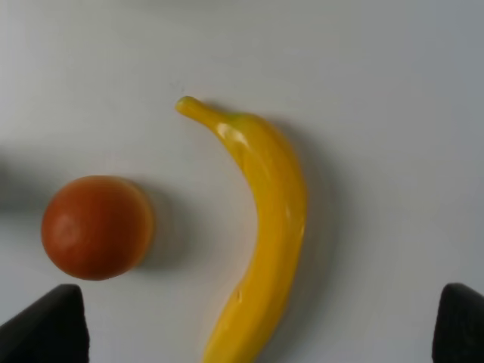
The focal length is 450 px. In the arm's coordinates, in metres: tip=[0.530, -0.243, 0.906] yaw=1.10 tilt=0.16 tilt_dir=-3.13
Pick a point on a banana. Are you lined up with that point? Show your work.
Banana: at (265, 156)
Where the gripper would land: (266, 173)
Offset right in the picture ≈ -0.001 m
Offset up in the picture ≈ 0.009 m
Picture right, in the arm's axes = (cos(yaw), sin(yaw)) = (cos(1.10), sin(1.10)) = (0.454, 0.891)
Picture up, in the arm's axes = (-sin(yaw), cos(yaw)) = (-0.891, 0.454)
Move = offset right × picture right + offset up × picture up = -0.001 × (0.454, 0.891) + 0.009 × (-0.891, 0.454) = (-0.008, 0.003) m
Target = tip + move = (0.530, -0.243) + (-0.008, 0.003) = (0.522, -0.240) m
Length of the move = √((-0.008)² + 0.003²) = 0.009 m
Lined up (within 0.02 m)? 0.009 < 0.02, so yes
